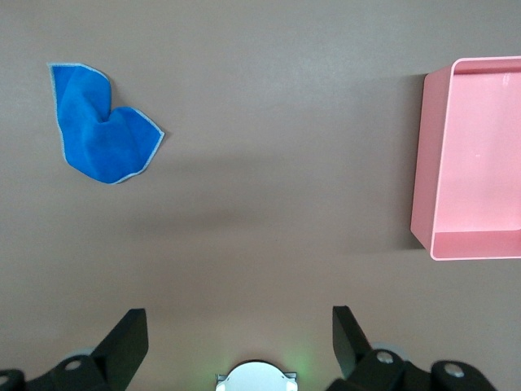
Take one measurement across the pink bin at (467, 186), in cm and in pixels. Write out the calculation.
True size ~ 32.8 cm
Edges: (466, 59), (466, 258)
Apparent size = 258 - 59 = 199 px
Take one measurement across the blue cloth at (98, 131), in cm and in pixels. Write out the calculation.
True size ~ 21.4 cm
Edges: (53, 88), (141, 172)
Apparent size = sqrt((141 - 53)**2 + (172 - 88)**2) = 122 px
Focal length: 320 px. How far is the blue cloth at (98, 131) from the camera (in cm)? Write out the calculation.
Depth = focal length * true size / apparent size = 320 * 21.4 / 122 = 56.1 cm
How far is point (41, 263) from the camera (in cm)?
66.4
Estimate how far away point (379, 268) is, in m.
0.652
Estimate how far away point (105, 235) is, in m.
0.644
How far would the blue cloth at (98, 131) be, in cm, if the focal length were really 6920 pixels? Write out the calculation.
Depth = focal length * true size / apparent size = 6920 * 21.4 / 122 = 1213.8 cm
